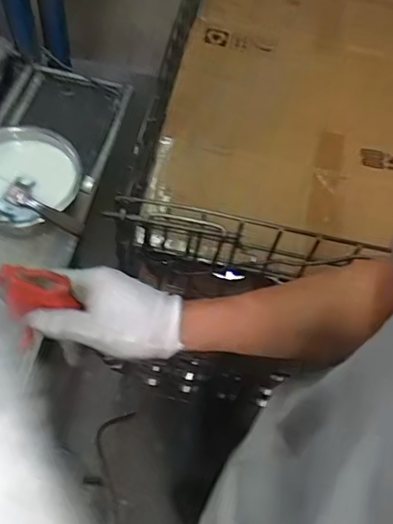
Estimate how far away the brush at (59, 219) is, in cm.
63.5
